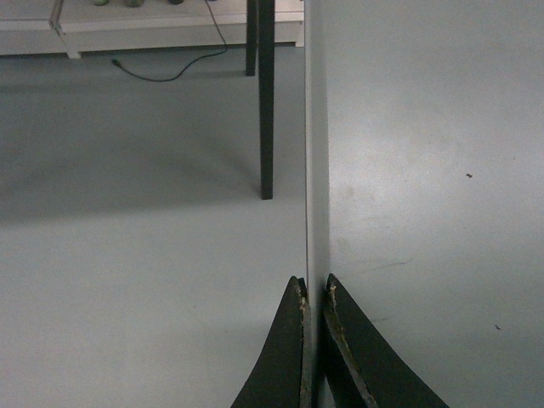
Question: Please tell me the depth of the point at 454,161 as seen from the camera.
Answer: 115 mm

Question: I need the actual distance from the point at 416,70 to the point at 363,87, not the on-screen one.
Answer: 21 mm

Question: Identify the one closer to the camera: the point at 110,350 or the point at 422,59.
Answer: The point at 422,59

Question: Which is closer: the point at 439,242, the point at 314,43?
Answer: The point at 439,242

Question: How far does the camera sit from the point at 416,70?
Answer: 123 mm

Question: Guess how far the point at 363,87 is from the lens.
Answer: 121 mm

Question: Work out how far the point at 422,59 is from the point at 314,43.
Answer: 46 mm

